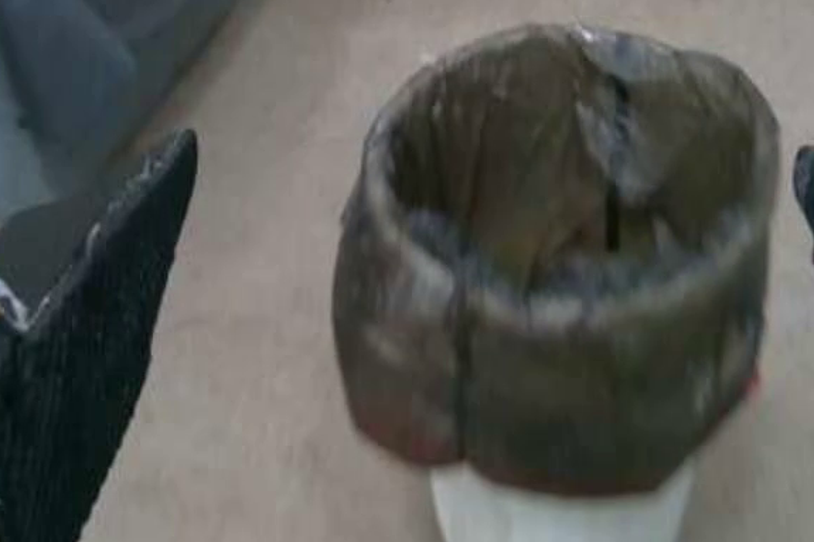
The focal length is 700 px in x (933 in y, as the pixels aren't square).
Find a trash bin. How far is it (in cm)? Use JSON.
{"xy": [561, 299], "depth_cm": 32.9}
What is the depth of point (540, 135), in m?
0.538
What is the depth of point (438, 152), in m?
0.505
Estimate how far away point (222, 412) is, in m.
0.642
